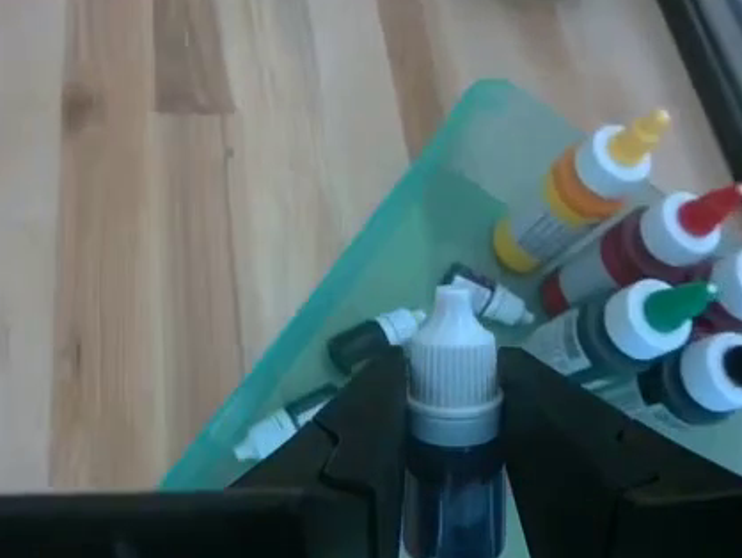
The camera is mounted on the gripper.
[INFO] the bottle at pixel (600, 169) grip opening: 3.3 cm
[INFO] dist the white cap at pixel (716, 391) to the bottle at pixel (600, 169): 9.4 cm
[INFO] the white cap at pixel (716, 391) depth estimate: 20.7 cm
